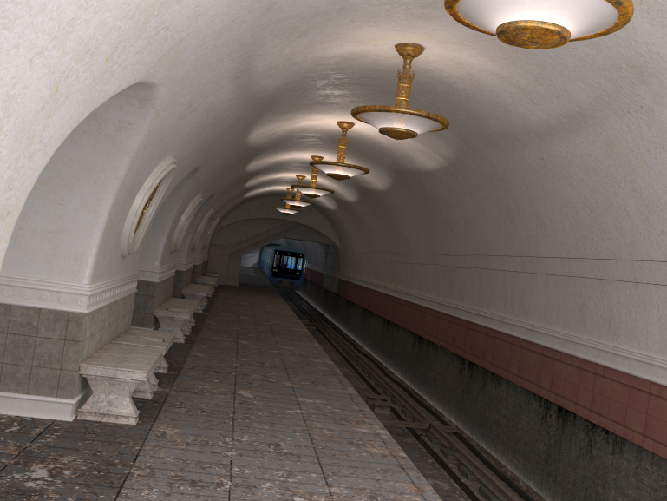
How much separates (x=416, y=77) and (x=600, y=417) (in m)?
4.44

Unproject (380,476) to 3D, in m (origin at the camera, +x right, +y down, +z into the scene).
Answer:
(0.40, 1.90, 6.52)

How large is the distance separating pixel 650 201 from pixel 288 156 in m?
11.0

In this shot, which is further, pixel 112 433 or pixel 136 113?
pixel 112 433

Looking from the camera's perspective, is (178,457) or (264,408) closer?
(178,457)

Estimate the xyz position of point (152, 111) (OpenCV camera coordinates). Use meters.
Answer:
(-1.47, -1.13, 6.25)

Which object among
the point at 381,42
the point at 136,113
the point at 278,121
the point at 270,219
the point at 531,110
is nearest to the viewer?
the point at 136,113

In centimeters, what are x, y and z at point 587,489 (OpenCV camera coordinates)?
(298, 280, 904)

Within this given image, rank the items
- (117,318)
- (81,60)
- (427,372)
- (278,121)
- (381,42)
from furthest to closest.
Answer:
(427,372), (278,121), (117,318), (381,42), (81,60)

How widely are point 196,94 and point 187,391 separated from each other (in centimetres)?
371

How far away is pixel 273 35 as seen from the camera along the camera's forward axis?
6.60 m

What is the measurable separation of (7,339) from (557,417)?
681 centimetres

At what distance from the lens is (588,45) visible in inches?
248

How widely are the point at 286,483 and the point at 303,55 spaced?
4.20 meters

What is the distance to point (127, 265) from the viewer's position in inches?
359

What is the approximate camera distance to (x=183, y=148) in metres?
8.90

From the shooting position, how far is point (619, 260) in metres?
8.42

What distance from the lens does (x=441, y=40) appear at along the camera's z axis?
7436mm

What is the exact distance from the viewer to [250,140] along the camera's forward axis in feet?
41.7

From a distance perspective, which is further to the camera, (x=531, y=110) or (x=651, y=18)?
(x=531, y=110)

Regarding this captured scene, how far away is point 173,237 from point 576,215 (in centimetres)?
765

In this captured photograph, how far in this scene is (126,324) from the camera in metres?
9.81

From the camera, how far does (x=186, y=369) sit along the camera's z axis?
10.5 m
